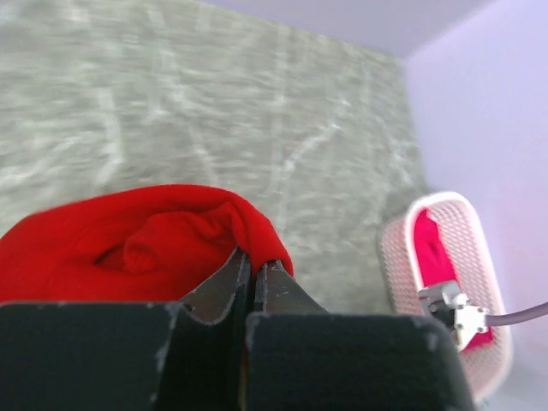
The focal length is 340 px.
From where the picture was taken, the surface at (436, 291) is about 27 cm away.
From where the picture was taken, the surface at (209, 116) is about 50 cm away.
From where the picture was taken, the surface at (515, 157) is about 63 cm away.
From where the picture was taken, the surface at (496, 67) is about 65 cm away.
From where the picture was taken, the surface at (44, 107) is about 38 cm away.
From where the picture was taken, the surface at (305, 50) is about 63 cm away.
